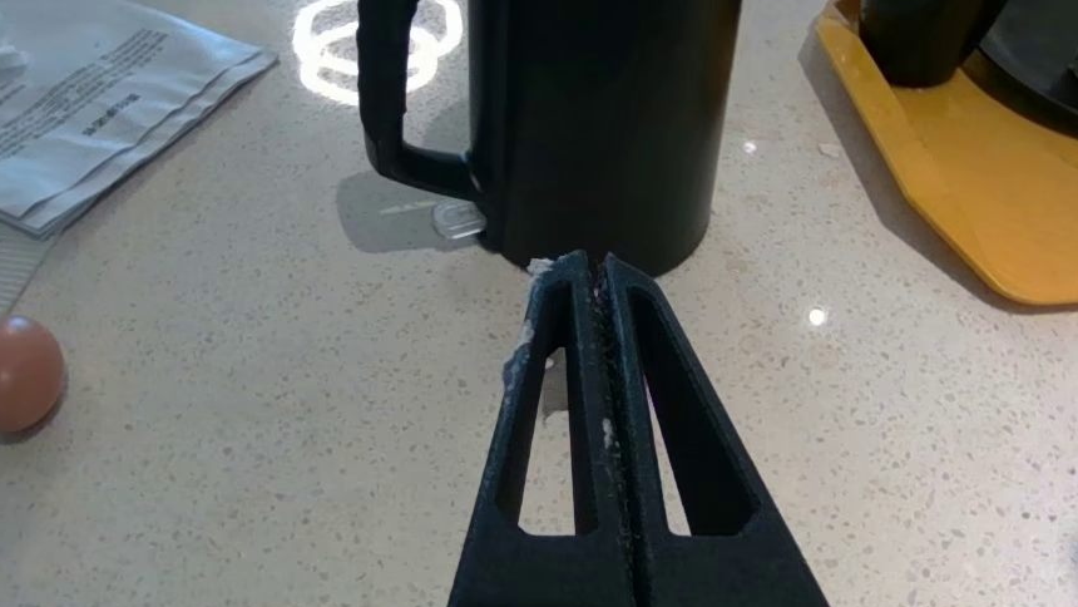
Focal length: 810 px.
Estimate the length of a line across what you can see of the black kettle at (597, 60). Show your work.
True size ≈ 16.5 cm
Edges: (357, 44), (730, 69)
Size in the image = √((730 - 357)² + (69 - 44)²) = 374 px
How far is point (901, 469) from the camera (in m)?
0.367
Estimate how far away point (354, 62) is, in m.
0.572
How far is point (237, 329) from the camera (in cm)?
41.9
